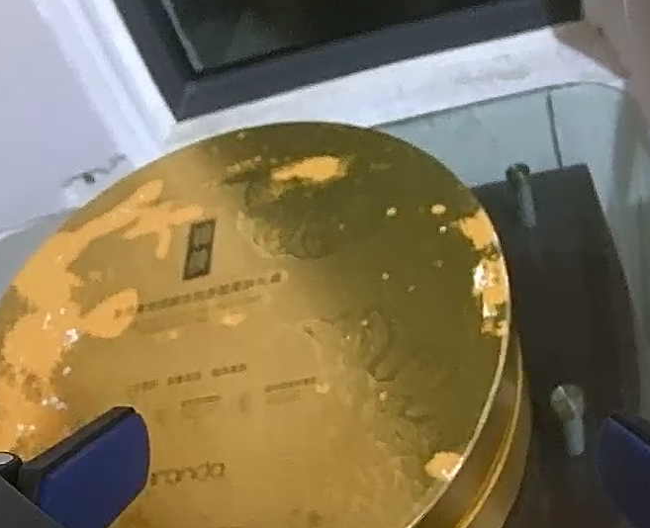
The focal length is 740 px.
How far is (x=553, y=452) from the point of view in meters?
0.439

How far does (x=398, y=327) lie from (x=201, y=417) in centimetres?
11.6

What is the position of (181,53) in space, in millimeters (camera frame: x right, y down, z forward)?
(-167, -241, 816)

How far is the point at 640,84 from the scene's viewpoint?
2.174ft

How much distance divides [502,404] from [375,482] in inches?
2.88

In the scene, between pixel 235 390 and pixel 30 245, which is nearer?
pixel 235 390

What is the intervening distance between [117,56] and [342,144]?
38.2cm

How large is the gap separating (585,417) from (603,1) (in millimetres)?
451

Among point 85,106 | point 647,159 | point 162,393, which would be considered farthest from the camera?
point 85,106

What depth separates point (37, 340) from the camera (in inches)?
18.49

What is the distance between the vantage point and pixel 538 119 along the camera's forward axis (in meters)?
0.684

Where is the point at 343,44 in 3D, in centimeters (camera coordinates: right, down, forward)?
(1.9, -24.4, 80.0)

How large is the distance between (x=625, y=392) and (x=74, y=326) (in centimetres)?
36.9

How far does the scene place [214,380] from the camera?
0.402 meters

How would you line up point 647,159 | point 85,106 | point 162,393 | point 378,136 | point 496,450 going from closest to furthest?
point 496,450 → point 162,393 → point 378,136 → point 647,159 → point 85,106

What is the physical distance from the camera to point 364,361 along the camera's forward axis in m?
0.376

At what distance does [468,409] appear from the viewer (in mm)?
338

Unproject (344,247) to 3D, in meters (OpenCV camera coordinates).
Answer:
(0.012, -0.010, 0.433)

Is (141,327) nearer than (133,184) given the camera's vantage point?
Yes

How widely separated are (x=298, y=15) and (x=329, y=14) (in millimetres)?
35

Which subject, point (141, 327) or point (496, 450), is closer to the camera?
point (496, 450)

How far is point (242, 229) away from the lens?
0.470m

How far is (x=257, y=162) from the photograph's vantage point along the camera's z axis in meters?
0.511
